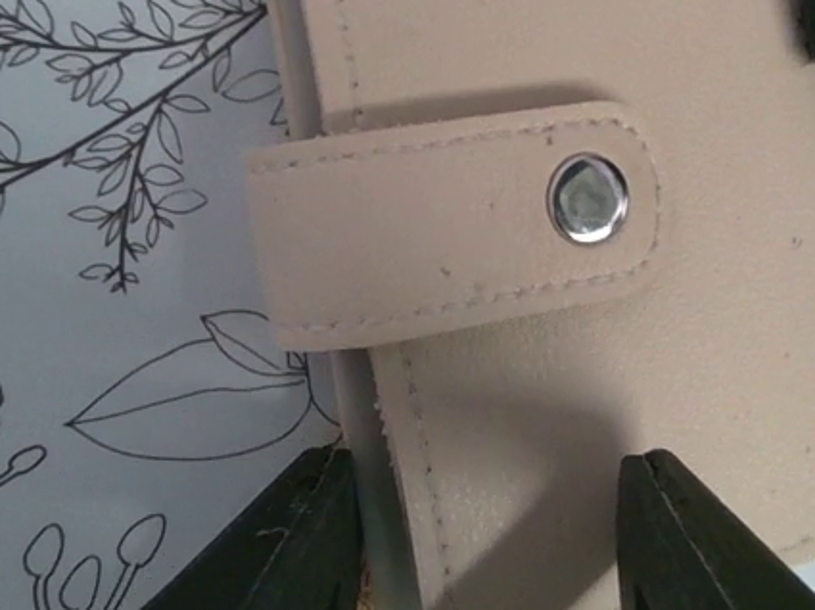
**Width of the strap @ (415, 244) please.
[A] 0.4 inches
[B] 0.2 inches
[C] 0.1 inches
[D] 0.8 inches**
D

**Compute the depth of the card holder @ (566, 194) in camera coordinates.
[A] 0.8 inches
[B] 1.6 inches
[C] 7.4 inches
[D] 3.5 inches**
D

**Looking at this picture, how long is the strap @ (415, 244)?
[A] 1.7 inches
[B] 4.3 inches
[C] 2.7 inches
[D] 1.1 inches**
A

**Give the 3D distance separating the card holder @ (566, 194) and the strap @ (415, 244).**
0.7 inches.

